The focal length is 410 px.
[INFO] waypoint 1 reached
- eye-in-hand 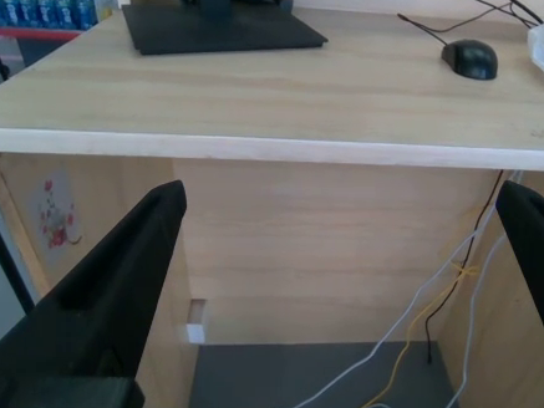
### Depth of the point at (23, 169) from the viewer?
Estimated at 0.395 m.

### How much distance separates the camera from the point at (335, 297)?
I'd say 1.148 m.

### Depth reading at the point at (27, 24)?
Its depth is about 1.675 m.

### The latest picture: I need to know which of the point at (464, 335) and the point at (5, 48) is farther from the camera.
The point at (5, 48), by depth.

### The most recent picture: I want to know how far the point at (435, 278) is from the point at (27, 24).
My estimate is 1.737 m.

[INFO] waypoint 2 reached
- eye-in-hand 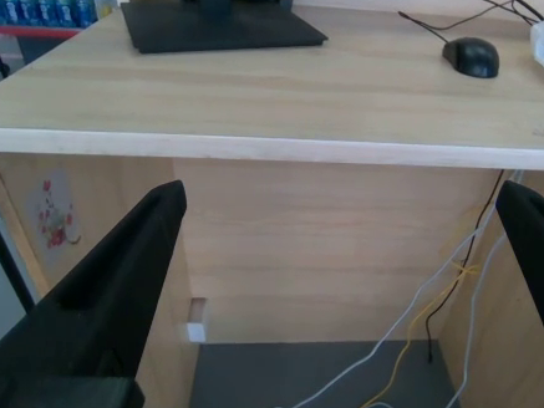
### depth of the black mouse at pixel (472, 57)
Its depth is about 0.461 m.

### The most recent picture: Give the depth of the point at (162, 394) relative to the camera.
Maybe 0.895 m.

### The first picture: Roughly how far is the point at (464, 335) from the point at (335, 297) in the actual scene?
~0.373 m

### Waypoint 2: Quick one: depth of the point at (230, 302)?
Around 1.166 m.

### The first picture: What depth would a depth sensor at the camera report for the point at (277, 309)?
Close to 1.189 m.

